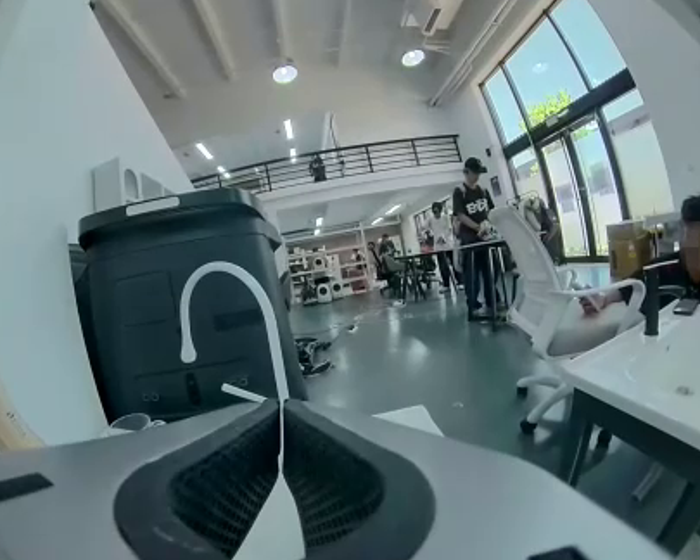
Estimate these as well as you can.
Euclidean distance the white curved tap at pixel 273,336 to the large black bin at pixel 130,301:
43 centimeters.
the white curved tap at pixel 273,336 depth estimate:
36 centimeters.
the large black bin at pixel 130,301 camera depth:
48 centimeters.
point 199,301 range from camera:
55 centimeters.
viewer distance to point 289,127:
514 centimeters.
point 496,301 range from camera:
255 centimeters.
